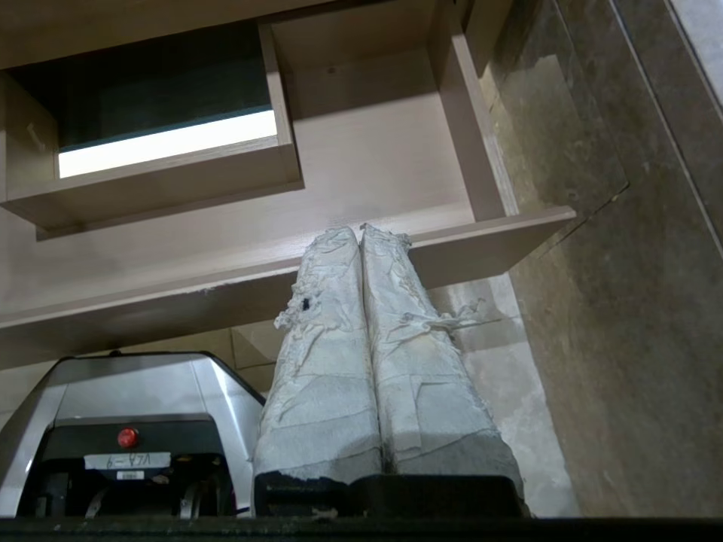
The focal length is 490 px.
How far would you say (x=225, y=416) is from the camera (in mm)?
655

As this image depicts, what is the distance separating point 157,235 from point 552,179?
587mm

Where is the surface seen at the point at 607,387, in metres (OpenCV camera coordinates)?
(0.330, 0.157, 0.682)

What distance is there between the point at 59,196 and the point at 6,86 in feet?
0.626

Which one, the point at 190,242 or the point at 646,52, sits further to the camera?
the point at 190,242

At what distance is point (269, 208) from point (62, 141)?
392mm

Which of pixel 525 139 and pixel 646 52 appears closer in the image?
pixel 646 52

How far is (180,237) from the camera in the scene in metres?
0.706

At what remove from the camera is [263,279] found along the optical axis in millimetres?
489

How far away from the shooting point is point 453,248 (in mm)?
530

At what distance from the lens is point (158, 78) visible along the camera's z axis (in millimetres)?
816

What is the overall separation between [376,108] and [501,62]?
0.221m

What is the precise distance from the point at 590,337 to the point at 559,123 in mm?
297

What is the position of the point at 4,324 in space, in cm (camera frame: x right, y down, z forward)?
(-37.4, 5.7, 47.0)

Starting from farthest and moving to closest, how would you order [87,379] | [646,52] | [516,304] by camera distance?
[516,304] → [87,379] → [646,52]

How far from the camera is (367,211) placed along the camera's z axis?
0.720 meters

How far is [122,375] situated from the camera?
663 mm

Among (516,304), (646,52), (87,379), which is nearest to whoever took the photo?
(646,52)

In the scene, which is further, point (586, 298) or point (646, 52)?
point (586, 298)

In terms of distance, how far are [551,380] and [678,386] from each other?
0.312 metres

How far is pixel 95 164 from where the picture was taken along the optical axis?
2.536 feet

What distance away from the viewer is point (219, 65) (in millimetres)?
822

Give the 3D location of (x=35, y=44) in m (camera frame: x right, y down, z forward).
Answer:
(-0.409, -0.285, 0.565)
